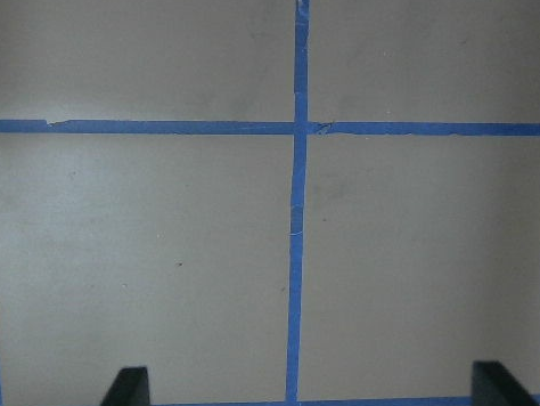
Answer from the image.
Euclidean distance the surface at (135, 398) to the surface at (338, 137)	32.5 centimetres
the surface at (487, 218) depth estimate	45.2 centimetres
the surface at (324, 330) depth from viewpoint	46.6 centimetres
